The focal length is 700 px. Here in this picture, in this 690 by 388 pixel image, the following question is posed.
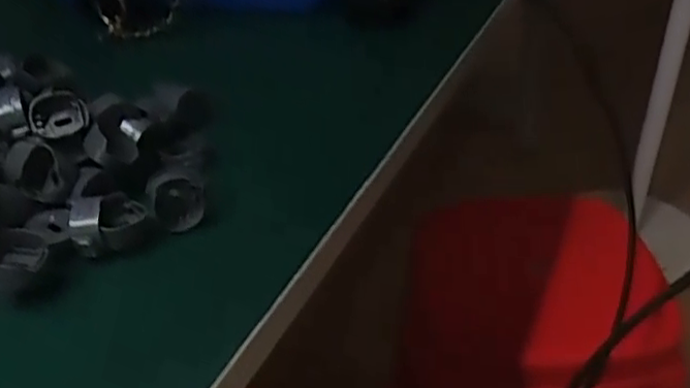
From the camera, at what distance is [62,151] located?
372mm

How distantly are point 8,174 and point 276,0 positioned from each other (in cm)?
35.3

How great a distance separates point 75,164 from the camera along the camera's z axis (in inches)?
14.66

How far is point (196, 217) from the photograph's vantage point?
1.187ft

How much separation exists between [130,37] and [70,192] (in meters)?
0.26

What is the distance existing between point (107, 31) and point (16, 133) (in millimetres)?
240

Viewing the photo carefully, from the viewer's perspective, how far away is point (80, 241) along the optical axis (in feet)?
1.09

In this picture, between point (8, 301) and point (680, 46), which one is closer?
point (8, 301)

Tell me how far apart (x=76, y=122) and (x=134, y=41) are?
22.3 cm

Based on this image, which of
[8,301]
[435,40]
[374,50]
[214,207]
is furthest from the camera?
[435,40]

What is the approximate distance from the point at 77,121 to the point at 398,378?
66.6 cm

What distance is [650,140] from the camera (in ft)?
4.54

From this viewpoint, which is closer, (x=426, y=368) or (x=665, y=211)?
(x=426, y=368)

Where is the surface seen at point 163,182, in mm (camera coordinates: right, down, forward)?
(-91, -6, 354)

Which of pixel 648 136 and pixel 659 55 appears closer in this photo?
pixel 659 55

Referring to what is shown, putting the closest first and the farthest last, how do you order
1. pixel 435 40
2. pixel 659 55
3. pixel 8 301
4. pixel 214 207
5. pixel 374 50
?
pixel 8 301 → pixel 214 207 → pixel 374 50 → pixel 435 40 → pixel 659 55

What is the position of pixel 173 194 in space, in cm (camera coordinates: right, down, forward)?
(-8.7, 0.0, 35.6)

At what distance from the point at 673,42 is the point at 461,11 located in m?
0.56

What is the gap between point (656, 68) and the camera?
119.1 centimetres

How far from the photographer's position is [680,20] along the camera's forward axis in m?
1.12

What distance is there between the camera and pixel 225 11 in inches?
26.11

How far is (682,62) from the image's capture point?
1232 millimetres

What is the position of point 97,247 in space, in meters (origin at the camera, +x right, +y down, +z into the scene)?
(-0.118, 0.025, 0.337)
